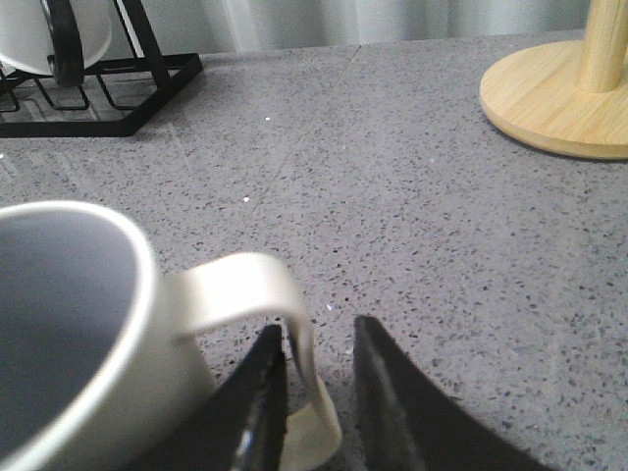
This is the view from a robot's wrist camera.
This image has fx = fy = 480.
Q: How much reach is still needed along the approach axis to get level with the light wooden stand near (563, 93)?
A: Around 190 millimeters to go.
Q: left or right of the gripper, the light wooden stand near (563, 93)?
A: Hmm, right.
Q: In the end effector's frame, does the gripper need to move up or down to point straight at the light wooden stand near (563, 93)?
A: Go up.
